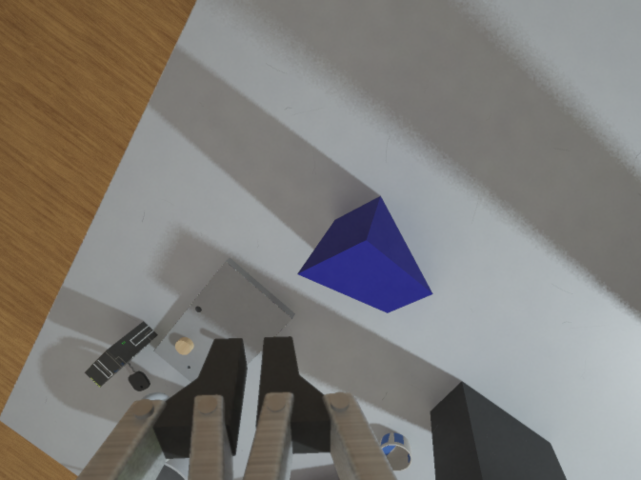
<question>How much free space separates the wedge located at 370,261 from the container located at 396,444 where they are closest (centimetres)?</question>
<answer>14.7 centimeters</answer>
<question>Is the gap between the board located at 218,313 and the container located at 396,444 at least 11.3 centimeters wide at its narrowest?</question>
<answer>Yes</answer>
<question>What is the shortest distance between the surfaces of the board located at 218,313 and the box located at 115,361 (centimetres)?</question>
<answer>0.9 centimeters</answer>
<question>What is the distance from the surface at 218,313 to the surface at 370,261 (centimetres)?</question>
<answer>22.9 centimeters</answer>
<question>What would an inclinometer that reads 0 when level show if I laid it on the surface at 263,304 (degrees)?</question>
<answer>0 deg</answer>
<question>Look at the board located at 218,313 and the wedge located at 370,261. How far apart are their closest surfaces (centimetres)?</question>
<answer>8.9 centimeters</answer>
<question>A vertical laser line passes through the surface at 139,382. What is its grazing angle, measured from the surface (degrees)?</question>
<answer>89 deg</answer>
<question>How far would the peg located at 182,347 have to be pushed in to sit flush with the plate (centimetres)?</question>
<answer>0.8 centimeters</answer>
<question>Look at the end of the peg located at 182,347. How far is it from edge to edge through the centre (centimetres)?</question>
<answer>1.8 centimeters</answer>
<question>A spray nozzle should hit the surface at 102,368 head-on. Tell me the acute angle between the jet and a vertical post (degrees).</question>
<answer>0 deg</answer>
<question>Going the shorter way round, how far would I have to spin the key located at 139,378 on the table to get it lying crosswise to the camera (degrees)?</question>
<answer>61 deg</answer>
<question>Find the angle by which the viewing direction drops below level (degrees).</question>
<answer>70 deg</answer>
